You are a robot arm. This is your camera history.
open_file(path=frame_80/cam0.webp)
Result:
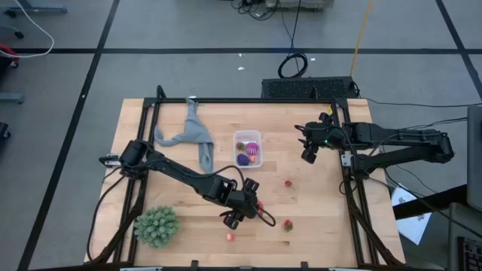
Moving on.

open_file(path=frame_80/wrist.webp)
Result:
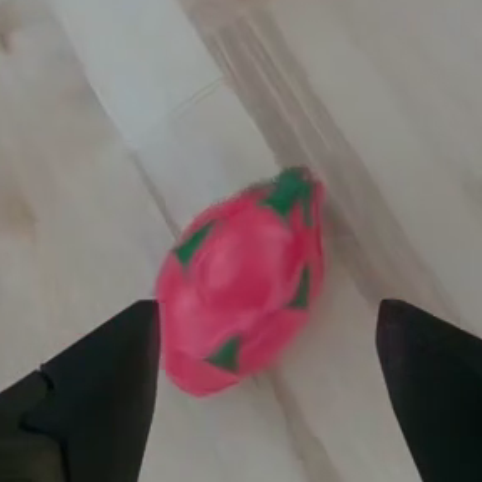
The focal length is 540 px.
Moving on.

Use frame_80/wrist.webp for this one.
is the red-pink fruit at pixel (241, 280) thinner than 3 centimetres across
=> Nope
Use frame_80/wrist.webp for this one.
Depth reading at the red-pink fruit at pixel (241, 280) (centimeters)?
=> 14.9
